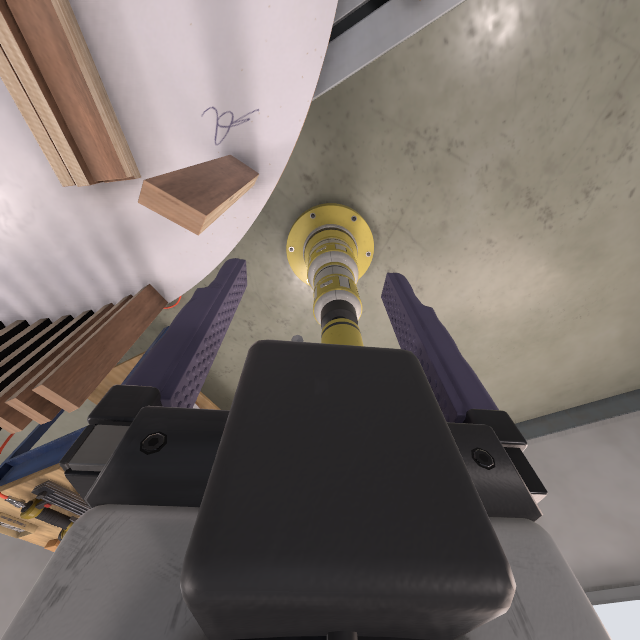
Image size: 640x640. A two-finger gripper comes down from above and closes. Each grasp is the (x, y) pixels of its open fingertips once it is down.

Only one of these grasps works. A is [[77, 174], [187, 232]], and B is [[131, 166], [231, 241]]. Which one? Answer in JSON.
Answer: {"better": "B", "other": "slips"}

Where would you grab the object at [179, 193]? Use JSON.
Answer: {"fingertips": [[133, 166], [239, 226]]}

